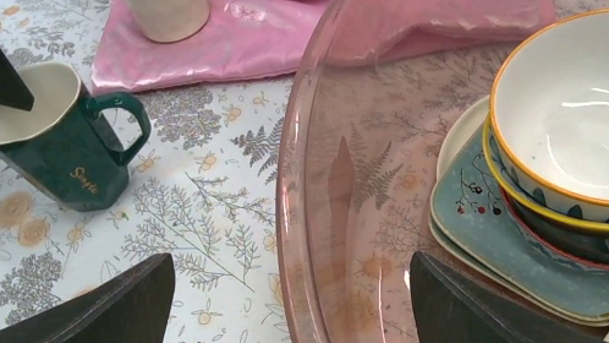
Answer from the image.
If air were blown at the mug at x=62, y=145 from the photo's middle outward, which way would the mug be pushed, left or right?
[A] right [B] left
B
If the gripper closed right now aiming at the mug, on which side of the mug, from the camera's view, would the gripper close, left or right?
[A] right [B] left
A
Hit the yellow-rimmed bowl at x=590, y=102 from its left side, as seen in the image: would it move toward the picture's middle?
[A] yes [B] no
B
